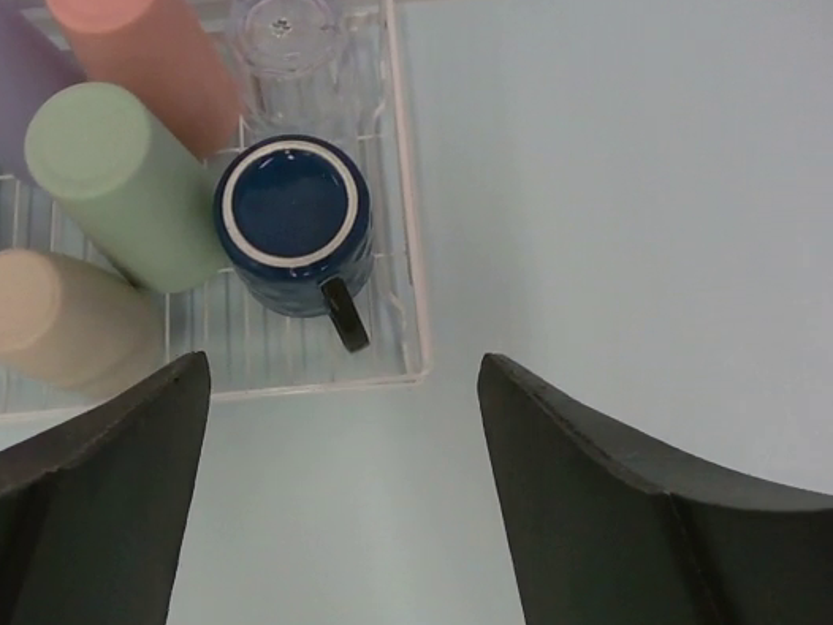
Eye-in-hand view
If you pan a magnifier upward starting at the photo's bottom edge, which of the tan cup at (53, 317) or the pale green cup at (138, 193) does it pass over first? The tan cup
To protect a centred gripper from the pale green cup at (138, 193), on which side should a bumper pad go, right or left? Left
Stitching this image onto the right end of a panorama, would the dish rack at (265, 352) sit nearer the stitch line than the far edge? Yes
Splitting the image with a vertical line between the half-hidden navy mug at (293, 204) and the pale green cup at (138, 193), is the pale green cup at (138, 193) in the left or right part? Left
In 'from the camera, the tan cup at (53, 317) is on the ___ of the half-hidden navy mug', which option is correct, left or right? Left
